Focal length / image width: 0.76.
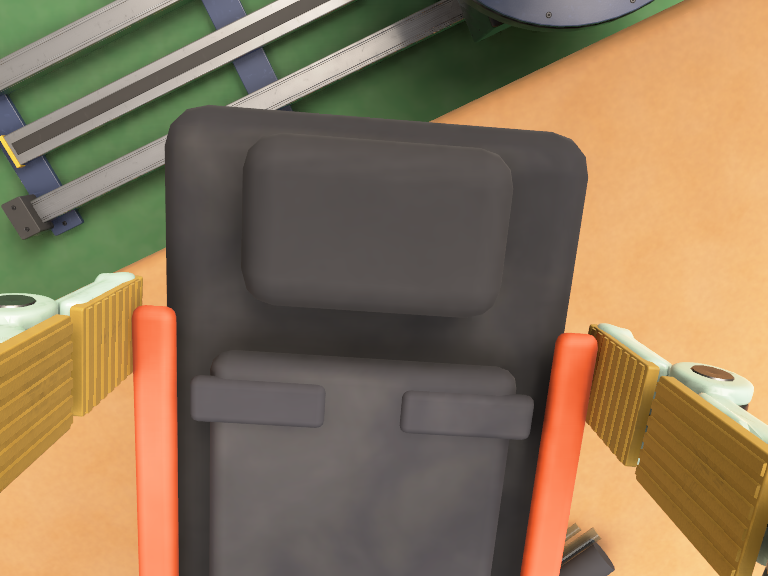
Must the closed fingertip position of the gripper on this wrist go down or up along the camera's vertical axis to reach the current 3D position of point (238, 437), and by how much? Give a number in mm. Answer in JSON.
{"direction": "down", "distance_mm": 29}

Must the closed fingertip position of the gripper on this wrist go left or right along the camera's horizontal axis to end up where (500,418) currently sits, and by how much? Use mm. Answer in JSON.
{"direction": "right", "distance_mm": 45}

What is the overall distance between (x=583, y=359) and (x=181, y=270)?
5.50 inches

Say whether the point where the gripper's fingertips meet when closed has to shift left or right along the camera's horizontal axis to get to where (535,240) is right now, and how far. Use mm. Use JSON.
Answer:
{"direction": "right", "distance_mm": 58}

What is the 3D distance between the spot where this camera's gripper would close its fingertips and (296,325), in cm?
2.8

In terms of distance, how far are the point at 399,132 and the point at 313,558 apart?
15.3cm

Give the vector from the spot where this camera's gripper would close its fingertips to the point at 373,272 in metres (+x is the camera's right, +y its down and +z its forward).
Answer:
(0.003, -0.026, -0.019)

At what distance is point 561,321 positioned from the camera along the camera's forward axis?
216 millimetres

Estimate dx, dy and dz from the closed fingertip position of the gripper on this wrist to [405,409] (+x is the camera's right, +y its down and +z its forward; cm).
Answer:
(1.3, 1.9, -0.3)

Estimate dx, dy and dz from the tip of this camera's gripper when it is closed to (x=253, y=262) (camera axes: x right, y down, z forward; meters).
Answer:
(-0.034, -0.029, -0.019)

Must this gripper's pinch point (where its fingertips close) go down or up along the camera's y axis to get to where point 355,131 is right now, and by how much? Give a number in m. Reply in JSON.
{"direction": "up", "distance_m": 0.074}

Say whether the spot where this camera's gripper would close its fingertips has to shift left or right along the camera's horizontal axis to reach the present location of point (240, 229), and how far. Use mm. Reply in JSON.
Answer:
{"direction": "left", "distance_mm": 43}

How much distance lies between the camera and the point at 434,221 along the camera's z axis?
0.580 feet

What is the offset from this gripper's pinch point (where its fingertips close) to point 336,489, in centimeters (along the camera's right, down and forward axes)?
(-1.1, 4.8, 0.6)

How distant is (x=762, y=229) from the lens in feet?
1.434

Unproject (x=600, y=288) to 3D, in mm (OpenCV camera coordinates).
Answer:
(162, 0, 442)

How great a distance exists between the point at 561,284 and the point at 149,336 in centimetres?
14.1

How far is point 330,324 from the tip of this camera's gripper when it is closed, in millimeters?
19

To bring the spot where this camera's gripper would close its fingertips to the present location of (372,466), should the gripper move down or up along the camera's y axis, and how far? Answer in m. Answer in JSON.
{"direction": "down", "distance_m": 0.040}

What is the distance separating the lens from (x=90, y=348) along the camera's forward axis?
0.536 feet
